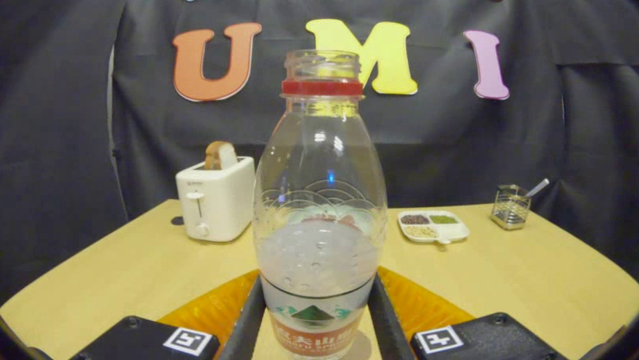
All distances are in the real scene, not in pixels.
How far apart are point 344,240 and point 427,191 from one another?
0.75 metres

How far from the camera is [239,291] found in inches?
4.58

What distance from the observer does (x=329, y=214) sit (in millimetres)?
95

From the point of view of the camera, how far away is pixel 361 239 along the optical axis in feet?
0.33

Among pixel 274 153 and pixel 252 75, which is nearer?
pixel 274 153

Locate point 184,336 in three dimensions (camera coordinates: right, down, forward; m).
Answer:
(-0.046, 0.063, 0.065)

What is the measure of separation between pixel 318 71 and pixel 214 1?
2.926 feet

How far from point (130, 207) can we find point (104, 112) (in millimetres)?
452

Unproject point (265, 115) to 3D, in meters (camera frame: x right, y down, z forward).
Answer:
(-0.159, -0.218, 0.734)

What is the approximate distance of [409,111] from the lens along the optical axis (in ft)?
2.31

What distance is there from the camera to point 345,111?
0.09m

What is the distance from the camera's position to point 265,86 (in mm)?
708

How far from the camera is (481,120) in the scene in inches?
27.10

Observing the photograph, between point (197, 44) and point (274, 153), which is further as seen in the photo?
point (197, 44)

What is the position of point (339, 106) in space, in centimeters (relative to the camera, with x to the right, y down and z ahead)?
(0.7, -3.1, 9.1)

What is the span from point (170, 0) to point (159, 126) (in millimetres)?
551

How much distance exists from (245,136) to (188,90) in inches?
10.62

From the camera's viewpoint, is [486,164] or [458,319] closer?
[458,319]

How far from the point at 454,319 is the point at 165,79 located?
3.094 feet

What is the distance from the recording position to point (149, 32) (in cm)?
61.9

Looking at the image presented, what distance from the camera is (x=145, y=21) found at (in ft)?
1.97
